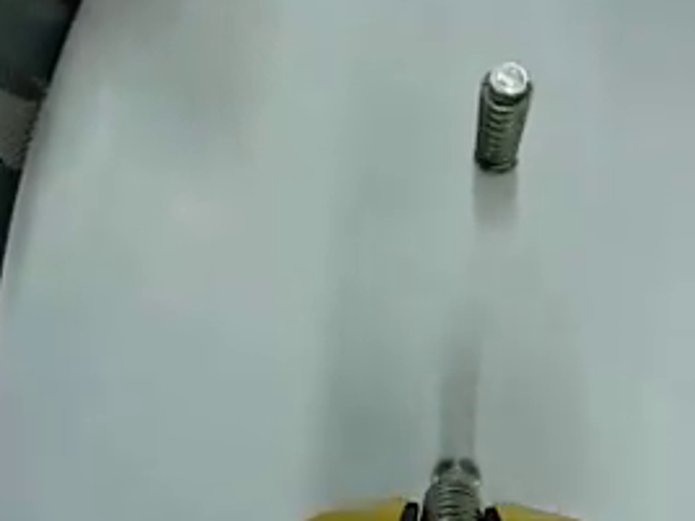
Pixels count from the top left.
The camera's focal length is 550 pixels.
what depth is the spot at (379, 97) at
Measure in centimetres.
about 21.5 centimetres

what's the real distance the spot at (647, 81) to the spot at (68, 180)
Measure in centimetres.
about 26.4 centimetres

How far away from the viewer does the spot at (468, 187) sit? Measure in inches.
about 7.9 inches

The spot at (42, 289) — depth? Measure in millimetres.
about 227 millimetres

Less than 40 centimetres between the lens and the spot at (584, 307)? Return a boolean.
true

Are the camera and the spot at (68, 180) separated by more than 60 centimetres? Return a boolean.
false

